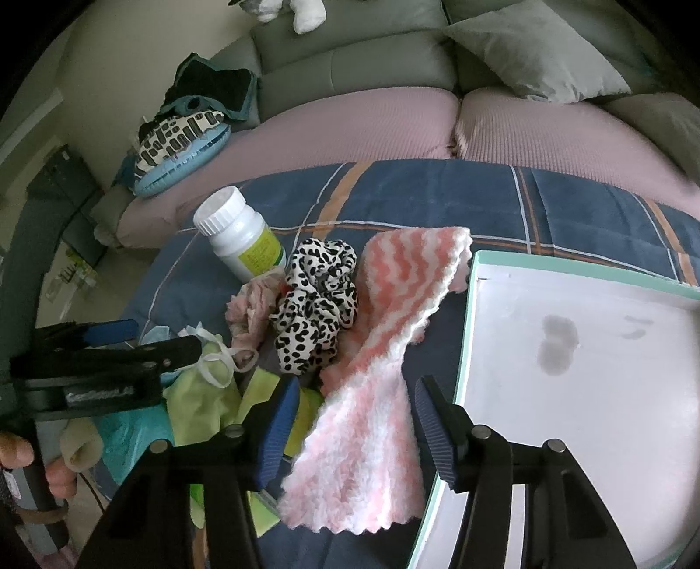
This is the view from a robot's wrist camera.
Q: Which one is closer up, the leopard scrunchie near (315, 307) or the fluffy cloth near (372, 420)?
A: fluffy cloth
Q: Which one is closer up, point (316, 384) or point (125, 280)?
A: point (316, 384)
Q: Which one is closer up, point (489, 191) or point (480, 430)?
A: point (480, 430)
